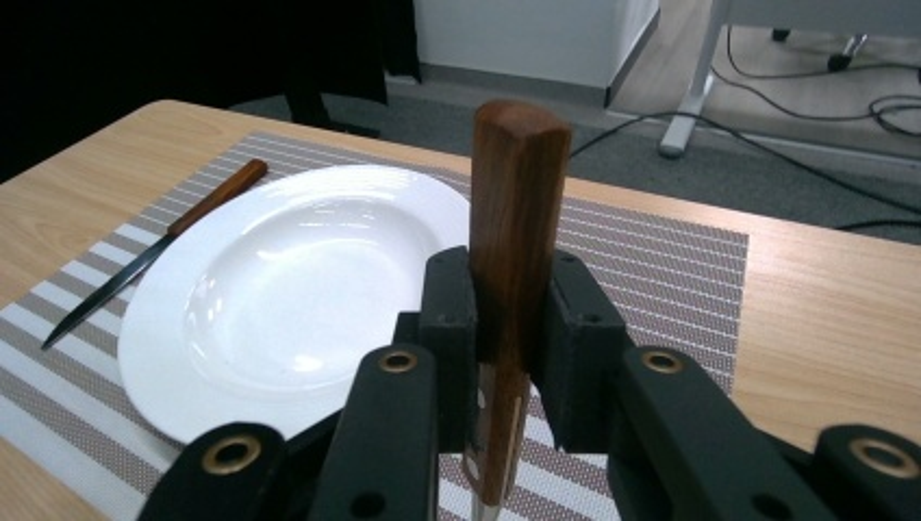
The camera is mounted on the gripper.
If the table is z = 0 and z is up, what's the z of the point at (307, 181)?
Approx. 3.5 centimetres.
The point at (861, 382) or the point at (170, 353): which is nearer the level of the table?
The point at (861, 382).
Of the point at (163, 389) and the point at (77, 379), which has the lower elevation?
The point at (77, 379).
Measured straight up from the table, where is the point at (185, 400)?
Approx. 3.1 centimetres.
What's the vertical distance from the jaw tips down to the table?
Approx. 14.0 centimetres.
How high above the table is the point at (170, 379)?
Approx. 3.0 centimetres.
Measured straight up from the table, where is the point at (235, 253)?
Approx. 2.4 centimetres.
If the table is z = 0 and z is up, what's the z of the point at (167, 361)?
Approx. 2.9 centimetres.
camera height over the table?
Approx. 22.5 centimetres.
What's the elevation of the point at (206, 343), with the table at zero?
Approx. 1.6 centimetres.
